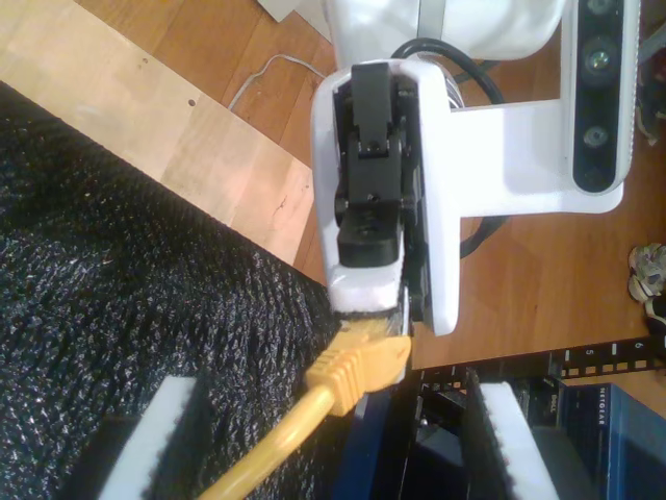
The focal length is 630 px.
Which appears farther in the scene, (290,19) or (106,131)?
(290,19)

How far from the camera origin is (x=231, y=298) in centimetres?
57.0

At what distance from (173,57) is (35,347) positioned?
4.735 feet

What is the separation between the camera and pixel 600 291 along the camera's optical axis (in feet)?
9.356

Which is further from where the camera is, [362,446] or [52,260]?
[362,446]

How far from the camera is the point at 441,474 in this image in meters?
0.714

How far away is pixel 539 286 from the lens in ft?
8.335

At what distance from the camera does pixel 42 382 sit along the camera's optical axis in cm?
45.6

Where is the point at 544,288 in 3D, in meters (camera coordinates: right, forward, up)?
(0.820, 2.562, -0.162)

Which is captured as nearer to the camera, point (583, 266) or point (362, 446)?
point (362, 446)

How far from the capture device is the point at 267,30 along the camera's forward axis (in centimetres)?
199.6

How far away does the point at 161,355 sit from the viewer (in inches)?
20.37

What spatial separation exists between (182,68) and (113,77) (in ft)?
3.810

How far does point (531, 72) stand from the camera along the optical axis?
2734mm

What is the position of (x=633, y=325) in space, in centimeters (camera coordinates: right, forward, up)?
(136.1, 297.5, -36.2)

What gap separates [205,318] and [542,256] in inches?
88.85

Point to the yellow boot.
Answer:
(364, 365)

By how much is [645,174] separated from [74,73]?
3426 mm
